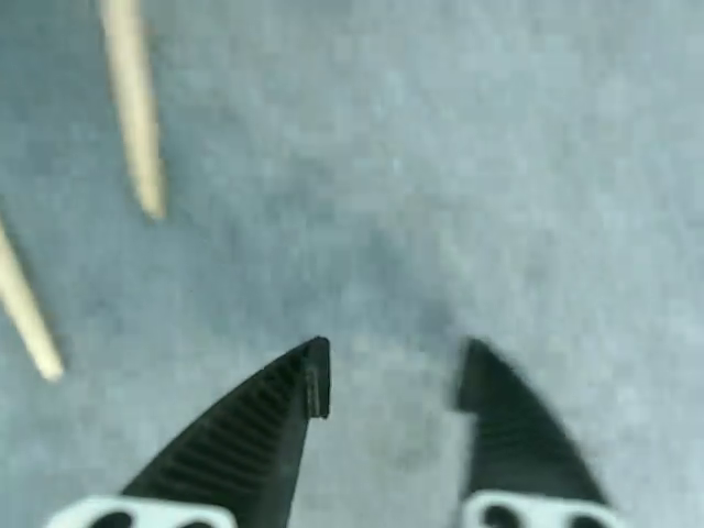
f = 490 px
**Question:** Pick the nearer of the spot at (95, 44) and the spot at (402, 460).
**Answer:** spot at (95, 44)

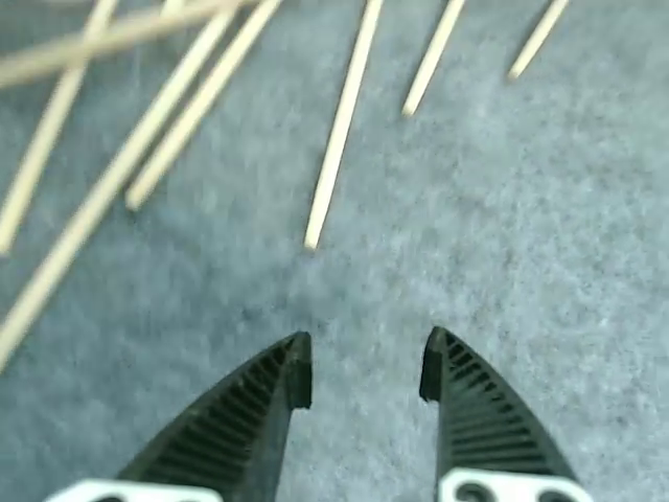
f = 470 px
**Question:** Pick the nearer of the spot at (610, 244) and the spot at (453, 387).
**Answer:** spot at (453, 387)

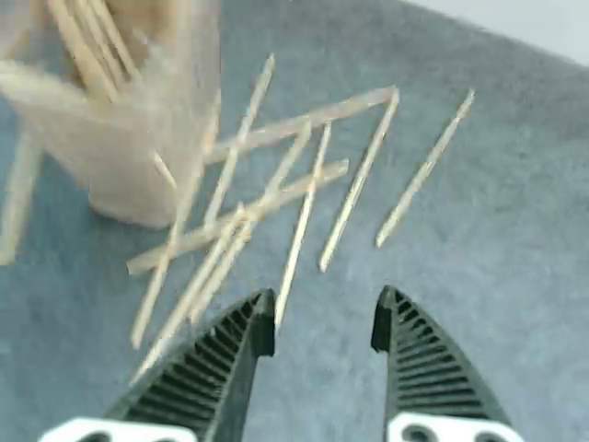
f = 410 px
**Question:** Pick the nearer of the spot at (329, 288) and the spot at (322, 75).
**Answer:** spot at (329, 288)

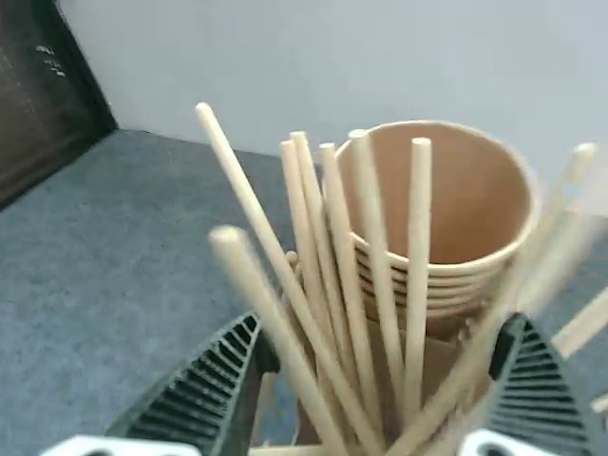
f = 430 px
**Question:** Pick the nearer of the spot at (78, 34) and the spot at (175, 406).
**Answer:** spot at (175, 406)

